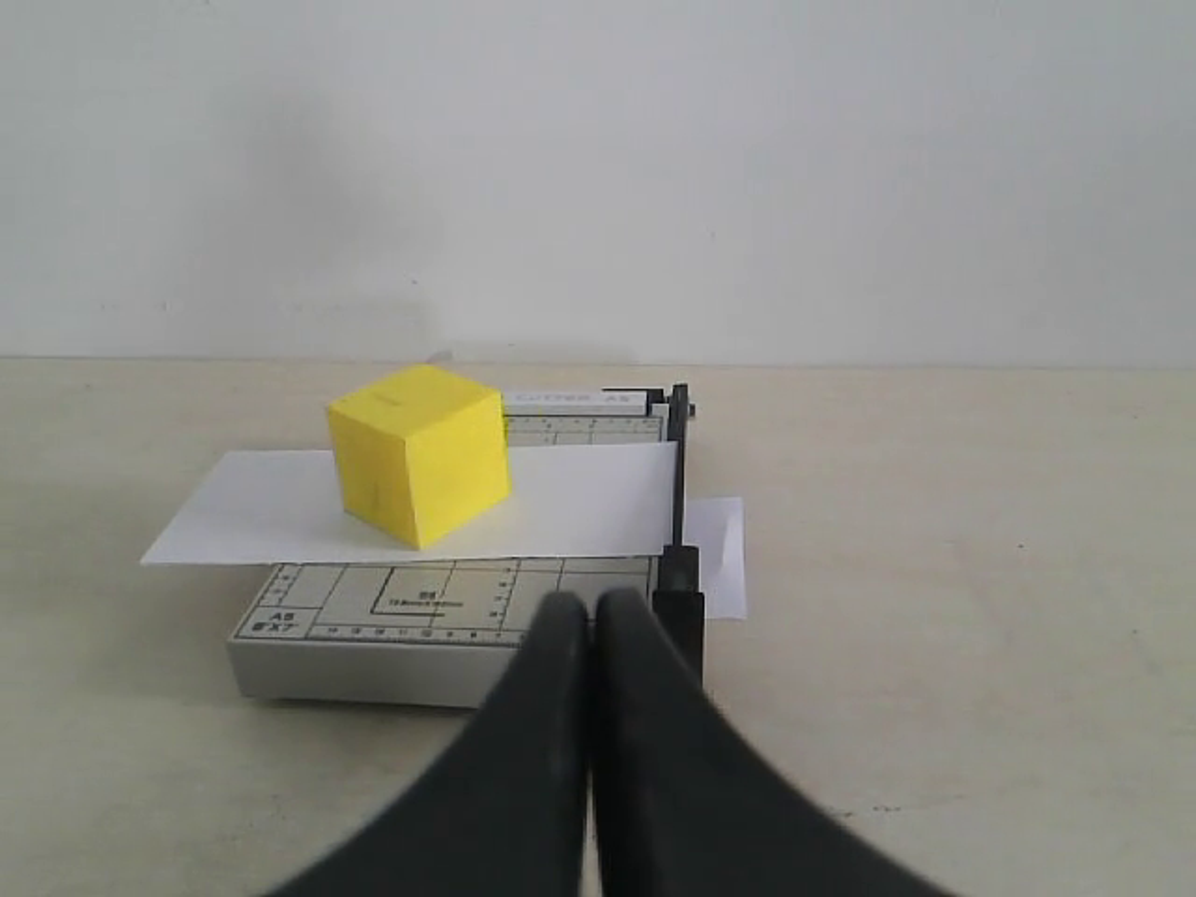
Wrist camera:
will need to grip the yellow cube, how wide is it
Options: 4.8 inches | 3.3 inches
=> 3.3 inches
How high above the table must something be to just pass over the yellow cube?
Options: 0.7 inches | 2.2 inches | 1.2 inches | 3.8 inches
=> 3.8 inches
